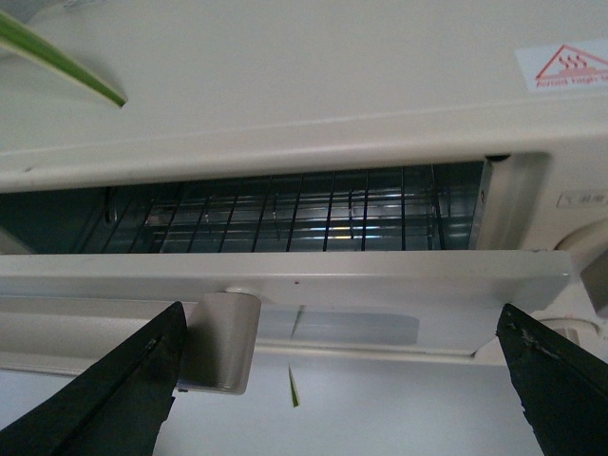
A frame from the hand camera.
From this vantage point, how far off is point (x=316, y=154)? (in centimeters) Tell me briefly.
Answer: The camera is separated from point (x=316, y=154) by 10.7 centimeters.
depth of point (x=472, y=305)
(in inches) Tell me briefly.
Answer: Point (x=472, y=305) has a depth from the camera of 4.3 inches.
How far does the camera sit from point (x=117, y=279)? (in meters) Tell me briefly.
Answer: Along the camera's viewing axis, point (x=117, y=279) is 0.113 meters out.
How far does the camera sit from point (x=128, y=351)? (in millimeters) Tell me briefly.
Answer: The z-distance from the camera to point (x=128, y=351) is 79 millimeters.
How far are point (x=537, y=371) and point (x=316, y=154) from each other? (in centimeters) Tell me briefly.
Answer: The vector from point (x=537, y=371) to point (x=316, y=154) has a length of 7.6 centimeters.
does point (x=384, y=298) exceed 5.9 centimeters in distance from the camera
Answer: Yep
